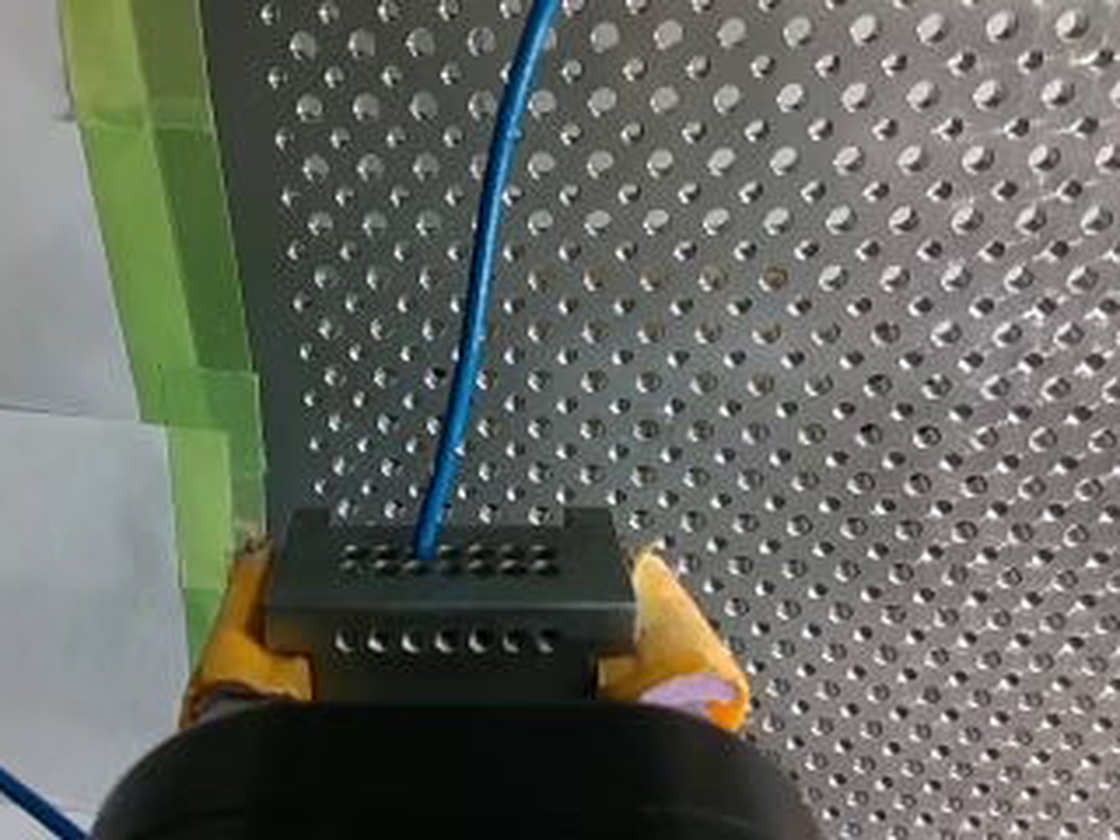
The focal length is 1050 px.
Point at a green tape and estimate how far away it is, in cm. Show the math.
Position in the image: (162, 264)
Edge pixels: (126, 337), (244, 318)
Apparent span = sqrt((244 - 126)^2 + (337 - 318)^2) = 120 px
Real span: about 4.9 cm
Depth = focal length * real span / apparent span = 1050 * 4.9 / 120 = 42.9 cm
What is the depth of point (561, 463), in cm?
41.5
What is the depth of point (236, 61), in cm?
36.0
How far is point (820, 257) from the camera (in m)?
0.36
